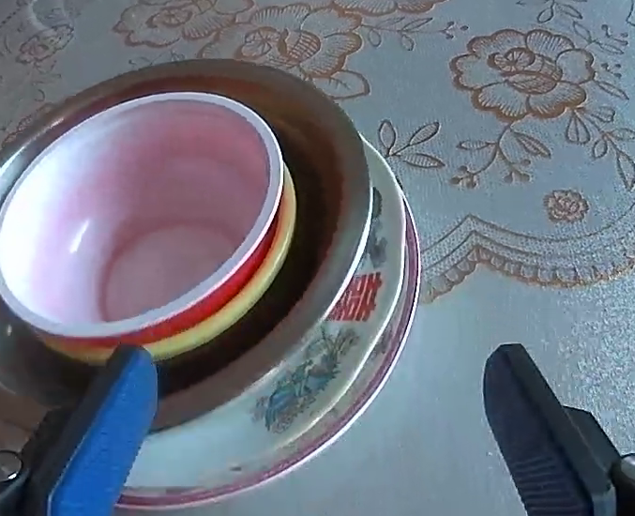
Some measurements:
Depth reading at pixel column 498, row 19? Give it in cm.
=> 34.3 centimetres.
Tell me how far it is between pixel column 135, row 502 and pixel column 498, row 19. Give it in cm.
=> 34.3 centimetres.
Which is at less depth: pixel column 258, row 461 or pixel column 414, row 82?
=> Pixel column 258, row 461.
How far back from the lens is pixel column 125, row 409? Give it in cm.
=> 10.3 centimetres.
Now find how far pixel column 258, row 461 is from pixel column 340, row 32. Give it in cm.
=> 28.4 centimetres.
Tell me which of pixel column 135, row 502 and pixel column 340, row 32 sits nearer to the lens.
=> Pixel column 135, row 502.
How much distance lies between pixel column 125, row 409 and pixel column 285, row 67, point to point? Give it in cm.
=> 28.5 centimetres.
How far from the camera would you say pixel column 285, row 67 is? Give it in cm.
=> 34.6 centimetres.
